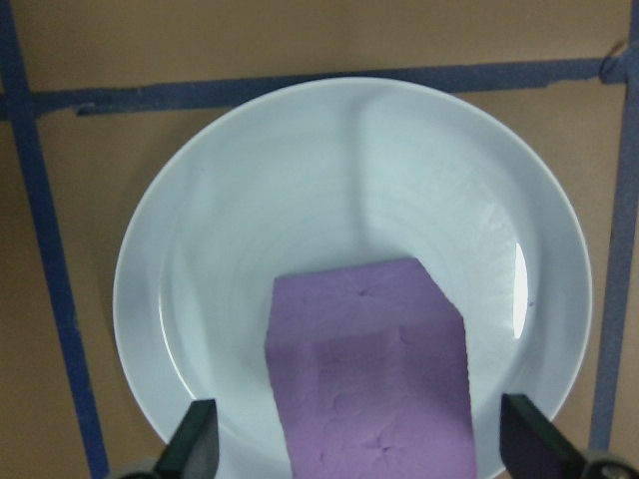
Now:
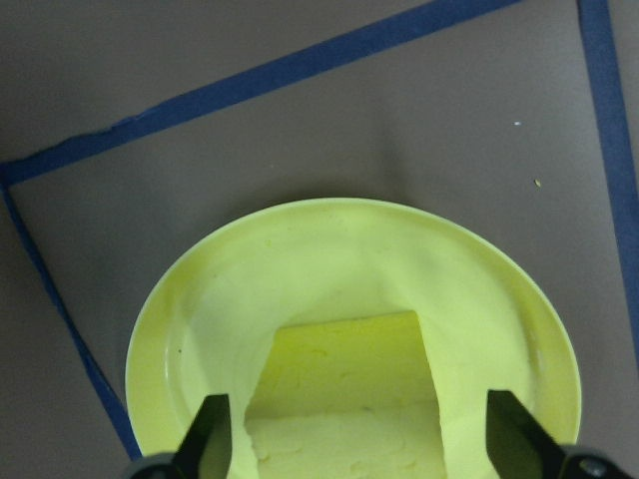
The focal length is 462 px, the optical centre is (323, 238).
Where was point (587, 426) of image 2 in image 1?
out of view
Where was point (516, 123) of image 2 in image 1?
out of view
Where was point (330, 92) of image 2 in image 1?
out of view
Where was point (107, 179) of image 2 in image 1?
out of view
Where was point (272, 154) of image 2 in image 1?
out of view
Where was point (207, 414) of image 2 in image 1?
on the gripper
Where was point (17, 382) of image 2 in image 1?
out of view
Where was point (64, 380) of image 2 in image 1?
out of view
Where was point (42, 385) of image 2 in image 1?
out of view
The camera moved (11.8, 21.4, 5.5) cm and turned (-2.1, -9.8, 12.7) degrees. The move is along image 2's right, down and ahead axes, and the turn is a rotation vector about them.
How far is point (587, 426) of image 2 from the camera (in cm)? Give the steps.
Match in image 1: out of view, so can't triangulate
Estimated depth ~ 20.9 cm
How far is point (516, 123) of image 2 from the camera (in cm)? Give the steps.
Match in image 1: out of view, so can't triangulate
Estimated depth ~ 17.5 cm
